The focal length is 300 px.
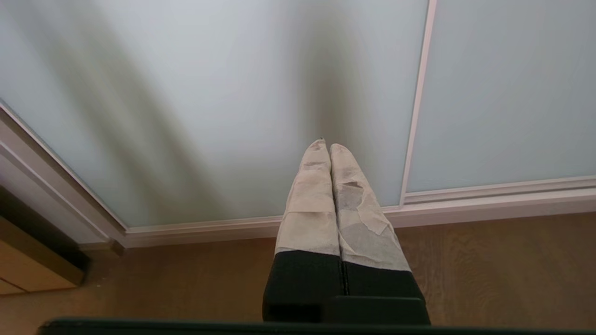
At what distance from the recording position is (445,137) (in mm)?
664

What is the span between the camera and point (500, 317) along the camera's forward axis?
0.711m

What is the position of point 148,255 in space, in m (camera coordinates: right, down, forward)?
(-0.467, 0.268, 0.927)

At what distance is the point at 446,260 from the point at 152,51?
2.846ft

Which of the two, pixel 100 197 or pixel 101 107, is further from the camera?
pixel 100 197

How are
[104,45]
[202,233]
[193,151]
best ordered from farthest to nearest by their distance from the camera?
[202,233], [193,151], [104,45]

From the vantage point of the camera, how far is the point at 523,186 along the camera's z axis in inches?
31.91

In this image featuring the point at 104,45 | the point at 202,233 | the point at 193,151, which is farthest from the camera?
the point at 202,233

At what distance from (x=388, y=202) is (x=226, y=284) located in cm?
50.7

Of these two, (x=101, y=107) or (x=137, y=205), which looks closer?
(x=101, y=107)

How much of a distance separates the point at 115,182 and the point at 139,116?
247 mm

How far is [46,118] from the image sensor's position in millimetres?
618

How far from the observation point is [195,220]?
2.900ft

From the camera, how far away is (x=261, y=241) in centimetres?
91.8

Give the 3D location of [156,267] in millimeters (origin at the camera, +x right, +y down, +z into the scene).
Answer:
(-428, 297, 897)

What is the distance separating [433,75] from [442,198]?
1.323ft

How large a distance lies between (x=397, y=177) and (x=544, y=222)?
1.677 ft

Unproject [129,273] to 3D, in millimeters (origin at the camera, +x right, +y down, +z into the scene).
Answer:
(-508, 314, 891)

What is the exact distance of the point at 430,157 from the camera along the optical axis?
2.328 feet

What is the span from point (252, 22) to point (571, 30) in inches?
21.27

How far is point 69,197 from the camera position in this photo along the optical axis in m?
0.766

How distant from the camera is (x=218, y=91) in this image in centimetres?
57.6

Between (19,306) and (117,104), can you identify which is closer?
(117,104)
